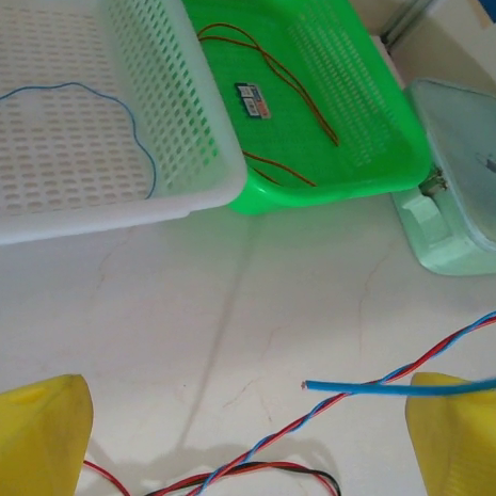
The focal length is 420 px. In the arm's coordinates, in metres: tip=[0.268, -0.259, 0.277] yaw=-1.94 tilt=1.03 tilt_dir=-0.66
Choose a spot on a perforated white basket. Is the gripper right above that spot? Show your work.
Perforated white basket: pixel (35, 164)
Where the gripper would land: (90, 451)
Gap right in the image ≈ -0.086 m
Gap up in the image ≈ 0.223 m
Image right, in the arm's axes = (cos(yaw), sin(yaw)) = (cos(-1.94), sin(-1.94)) = (-0.361, -0.933)
Image up, in the arm's axes = (-sin(yaw), cos(yaw)) = (0.933, -0.361)
Move = gap right * image right + gap up * image up = -0.086 * (-0.361, -0.933) + 0.223 * (0.933, -0.361) = (0.239, 0.000) m
Goal = tip + move = (0.268, -0.259) + (0.239, 0.000) = (0.507, -0.259) m
Length of the move = sqrt(0.239^2 + 0.000^2) = 0.239 m
Lined up (within 0.02 m)? 0.239 >= 0.02, so no
